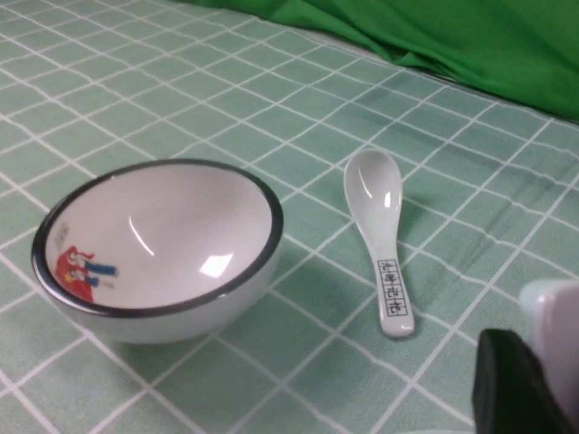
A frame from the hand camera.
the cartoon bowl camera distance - 29.7 centimetres
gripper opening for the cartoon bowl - 10.9 centimetres
